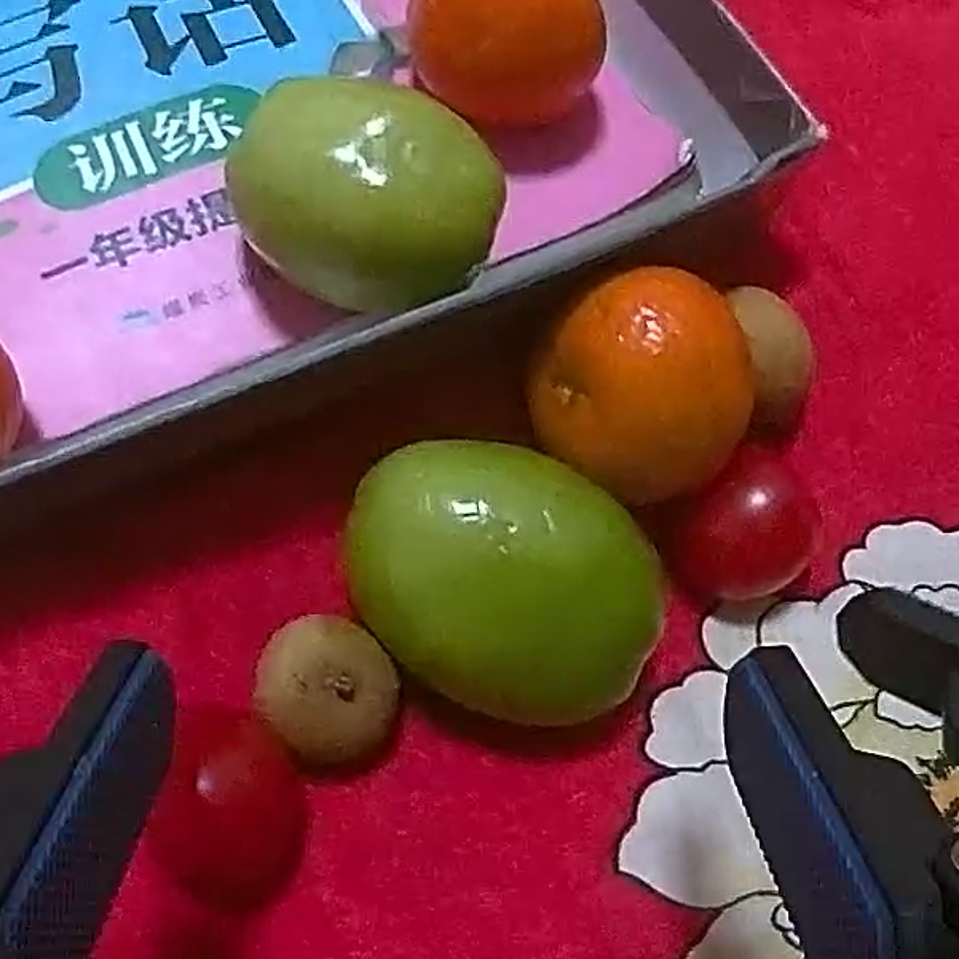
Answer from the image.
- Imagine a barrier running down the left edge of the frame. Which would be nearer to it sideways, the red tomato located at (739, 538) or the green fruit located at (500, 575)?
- the green fruit
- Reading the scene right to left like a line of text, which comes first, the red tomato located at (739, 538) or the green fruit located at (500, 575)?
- the red tomato
